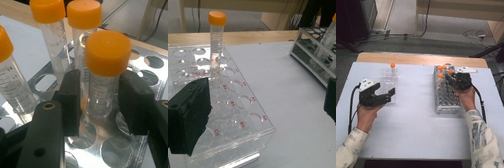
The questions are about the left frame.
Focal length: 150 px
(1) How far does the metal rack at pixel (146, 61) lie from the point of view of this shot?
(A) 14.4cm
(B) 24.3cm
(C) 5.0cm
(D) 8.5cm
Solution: (A)
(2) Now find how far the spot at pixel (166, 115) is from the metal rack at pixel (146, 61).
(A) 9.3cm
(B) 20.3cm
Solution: (A)
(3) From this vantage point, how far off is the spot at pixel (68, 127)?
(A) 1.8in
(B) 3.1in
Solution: (B)
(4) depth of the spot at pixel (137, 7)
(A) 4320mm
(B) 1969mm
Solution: (B)
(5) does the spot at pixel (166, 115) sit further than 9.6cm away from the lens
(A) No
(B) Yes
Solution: (A)
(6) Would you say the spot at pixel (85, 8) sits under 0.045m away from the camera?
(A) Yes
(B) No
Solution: (B)
